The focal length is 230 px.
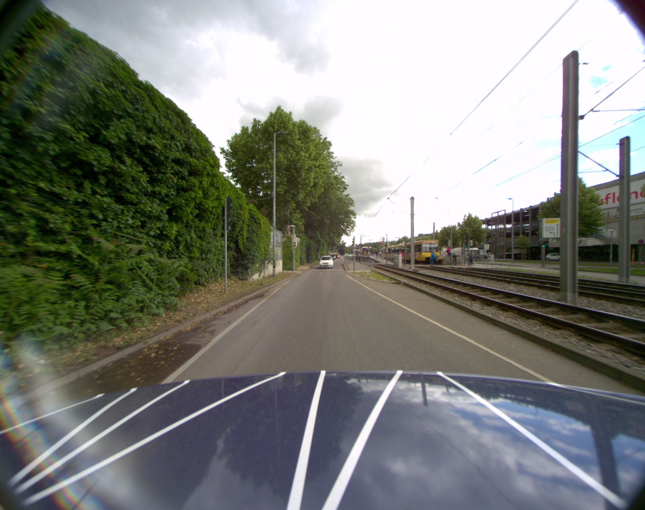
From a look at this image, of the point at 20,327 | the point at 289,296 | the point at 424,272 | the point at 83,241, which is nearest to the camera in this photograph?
the point at 20,327

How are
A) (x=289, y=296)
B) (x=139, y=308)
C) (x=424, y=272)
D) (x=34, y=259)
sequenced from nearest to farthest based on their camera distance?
1. (x=34, y=259)
2. (x=139, y=308)
3. (x=289, y=296)
4. (x=424, y=272)

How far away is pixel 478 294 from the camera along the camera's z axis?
8847 mm

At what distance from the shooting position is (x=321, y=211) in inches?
1361

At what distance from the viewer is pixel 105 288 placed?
3.89 meters

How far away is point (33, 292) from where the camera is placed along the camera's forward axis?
3340mm

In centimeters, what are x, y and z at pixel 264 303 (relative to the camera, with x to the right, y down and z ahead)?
(-213, 166, 809)

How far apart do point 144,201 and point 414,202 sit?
74.3 feet

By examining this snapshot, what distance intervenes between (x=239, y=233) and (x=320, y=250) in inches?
1450

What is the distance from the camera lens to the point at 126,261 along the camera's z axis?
14.2 ft

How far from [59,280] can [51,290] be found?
170mm

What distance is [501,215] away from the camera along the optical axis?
5493 cm

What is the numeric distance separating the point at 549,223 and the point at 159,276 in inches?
1502

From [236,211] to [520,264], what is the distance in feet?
128

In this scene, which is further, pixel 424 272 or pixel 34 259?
pixel 424 272

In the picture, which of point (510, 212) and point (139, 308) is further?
point (510, 212)

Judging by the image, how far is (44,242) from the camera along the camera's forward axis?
3.50m

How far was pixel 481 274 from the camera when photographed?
54.1 ft

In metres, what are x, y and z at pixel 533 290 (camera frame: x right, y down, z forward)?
(8.81, 1.39, 9.52)

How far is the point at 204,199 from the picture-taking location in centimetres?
616

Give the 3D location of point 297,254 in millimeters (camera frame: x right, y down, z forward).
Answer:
(-2867, -297, 24950)

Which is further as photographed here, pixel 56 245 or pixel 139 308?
pixel 139 308

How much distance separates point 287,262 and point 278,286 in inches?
439
